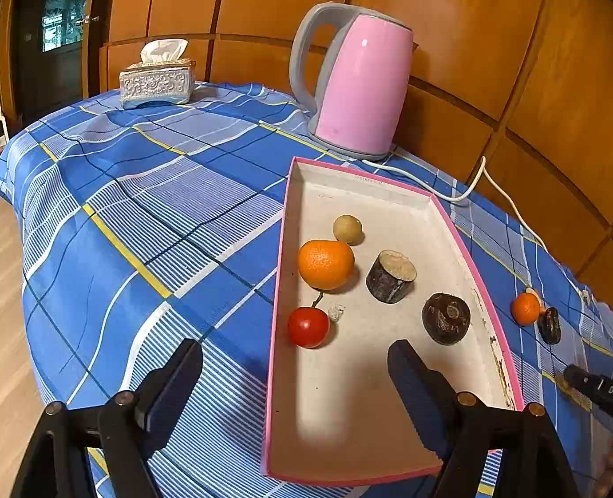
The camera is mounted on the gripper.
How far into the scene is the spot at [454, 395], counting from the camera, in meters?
It's about 0.068 meters away.
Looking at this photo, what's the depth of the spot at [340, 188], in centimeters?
About 32.2 centimeters from the camera.
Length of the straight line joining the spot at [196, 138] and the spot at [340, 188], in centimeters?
It's about 23.5 centimeters.
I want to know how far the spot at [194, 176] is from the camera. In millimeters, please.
The camera is 292 millimeters from the spot at [194, 176].
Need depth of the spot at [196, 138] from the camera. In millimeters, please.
Looks like 370 millimeters.
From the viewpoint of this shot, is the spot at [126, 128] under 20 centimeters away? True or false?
False.
